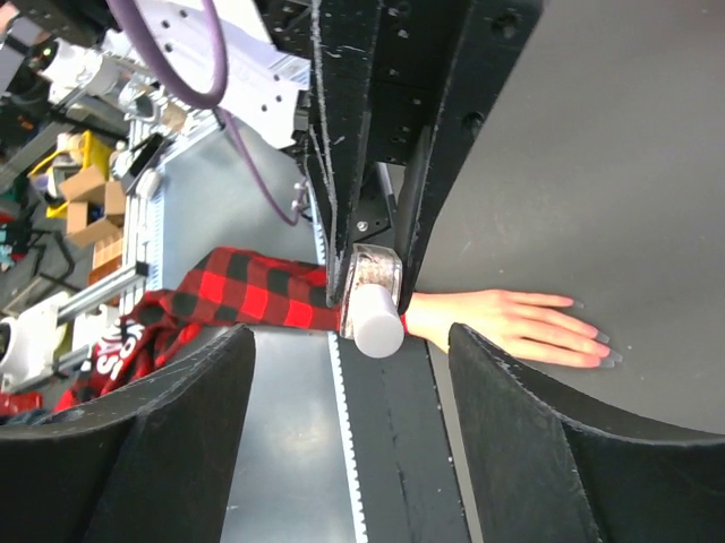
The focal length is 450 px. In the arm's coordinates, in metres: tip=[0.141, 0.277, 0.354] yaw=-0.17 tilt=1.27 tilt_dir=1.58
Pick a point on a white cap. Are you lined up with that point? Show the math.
White cap: pixel (378, 333)
Spot straight below the gripper: (351, 335)
Error right in the picture ≈ 0.013 m
Error up in the picture ≈ -0.002 m
Picture right, in the arm's axes = (cos(yaw), sin(yaw)) = (cos(-0.17), sin(-0.17)) = (0.986, -0.169)
Picture up, in the arm's axes = (-sin(yaw), cos(yaw)) = (0.169, 0.986)
Move = error right × picture right + error up × picture up = 0.013 × (0.986, -0.169) + (-0.002) × (0.169, 0.986) = (0.012, -0.004) m
Goal = tip + move = (0.141, 0.277) + (0.012, -0.004) = (0.153, 0.273) m
Length of the move = √(0.012² + (-0.004)²) = 0.013 m
Lined up (within 0.02 m)? 0.013 < 0.02, so yes
